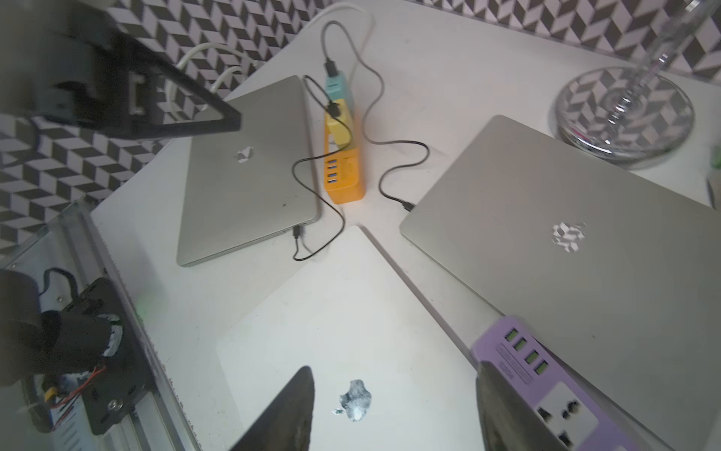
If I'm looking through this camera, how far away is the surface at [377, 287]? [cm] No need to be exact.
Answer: 28 centimetres.
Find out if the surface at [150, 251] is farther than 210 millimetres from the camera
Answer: Yes.
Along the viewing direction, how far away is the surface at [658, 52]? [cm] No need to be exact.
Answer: 25 centimetres.
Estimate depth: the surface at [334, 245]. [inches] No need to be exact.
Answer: 12 inches.
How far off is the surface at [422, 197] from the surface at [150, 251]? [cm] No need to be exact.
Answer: 42 centimetres.
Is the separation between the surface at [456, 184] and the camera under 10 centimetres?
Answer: No.
